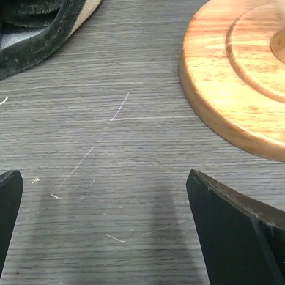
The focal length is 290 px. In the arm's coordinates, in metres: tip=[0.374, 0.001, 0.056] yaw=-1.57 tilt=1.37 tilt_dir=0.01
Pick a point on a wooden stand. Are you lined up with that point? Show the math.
Wooden stand: pixel (265, 74)
Spot straight below the gripper: (106, 202)
Gap right in the image ≈ 0.107 m
Gap up in the image ≈ 0.075 m
Image right, in the arm's axes = (cos(yaw), sin(yaw)) = (cos(-1.57), sin(-1.57)) = (0.001, -1.000)
Image up, in the arm's axes = (-sin(yaw), cos(yaw)) = (1.000, 0.001)
Move = gap right × image right + gap up × image up = 0.107 × (0.001, -1.000) + 0.075 × (1.000, 0.001) = (0.075, -0.107) m
Target = tip + move = (0.374, 0.001) + (0.075, -0.107) = (0.449, -0.106) m
Distance to move = √(0.075² + (-0.107)²) = 0.131 m
Lined up (within 0.02 m)? 0.131 ≥ 0.02, so no
